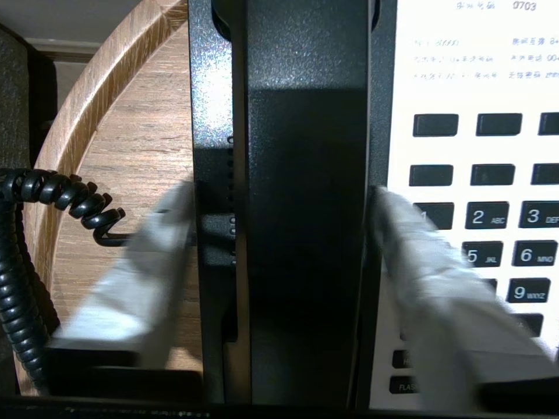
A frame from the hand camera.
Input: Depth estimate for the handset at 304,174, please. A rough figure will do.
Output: I'd estimate 0.09 m.
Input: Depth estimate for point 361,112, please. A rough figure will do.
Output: I'd estimate 0.09 m.
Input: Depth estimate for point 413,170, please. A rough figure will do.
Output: I'd estimate 0.14 m.
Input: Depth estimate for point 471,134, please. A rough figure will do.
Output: I'd estimate 0.14 m.
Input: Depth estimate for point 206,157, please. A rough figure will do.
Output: I'd estimate 0.12 m.
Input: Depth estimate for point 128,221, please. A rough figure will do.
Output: I'd estimate 0.18 m.
